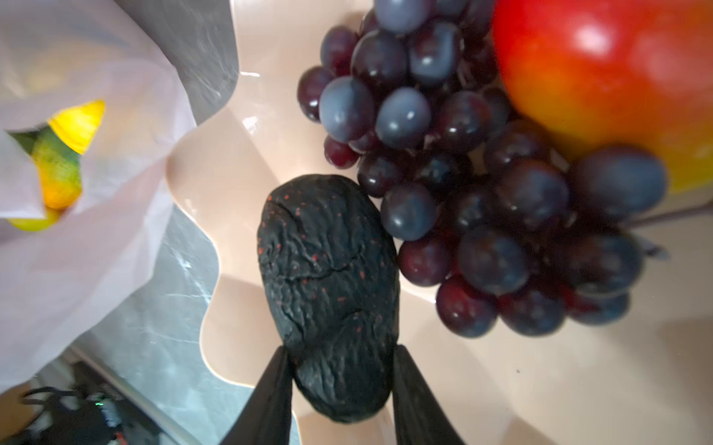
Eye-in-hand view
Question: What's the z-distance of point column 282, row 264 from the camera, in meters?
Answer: 0.084 meters

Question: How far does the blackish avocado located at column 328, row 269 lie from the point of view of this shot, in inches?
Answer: 3.3 inches

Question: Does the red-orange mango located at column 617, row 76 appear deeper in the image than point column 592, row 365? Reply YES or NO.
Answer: NO

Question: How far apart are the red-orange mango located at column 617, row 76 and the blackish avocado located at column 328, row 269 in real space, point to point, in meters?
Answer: 0.088 meters

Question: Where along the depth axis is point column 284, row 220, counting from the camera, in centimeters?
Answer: 8.6 centimeters

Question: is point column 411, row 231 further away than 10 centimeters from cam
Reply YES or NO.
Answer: NO

